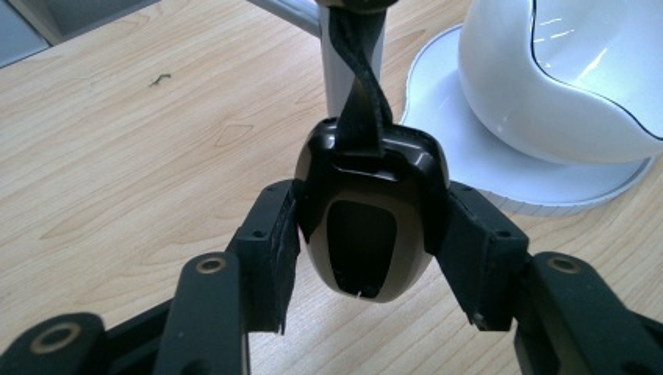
[request] Is there a bowl in view?
[reply] yes
